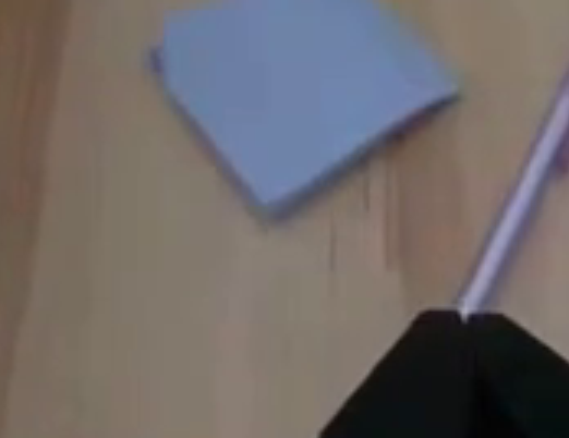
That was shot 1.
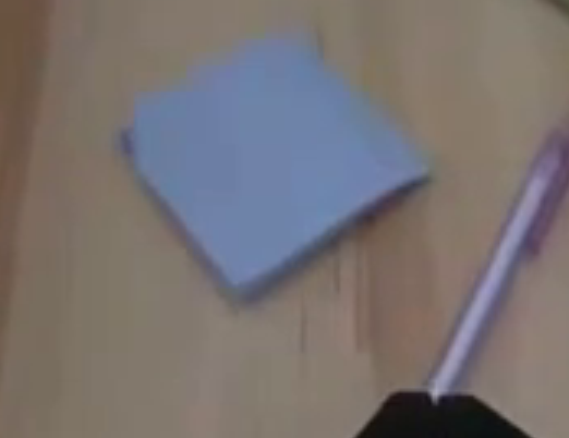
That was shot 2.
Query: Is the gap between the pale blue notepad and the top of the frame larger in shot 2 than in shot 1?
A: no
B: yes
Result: B
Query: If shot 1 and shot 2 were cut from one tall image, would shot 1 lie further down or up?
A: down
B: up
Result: A
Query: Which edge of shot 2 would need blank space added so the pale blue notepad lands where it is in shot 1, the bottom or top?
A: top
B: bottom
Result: B
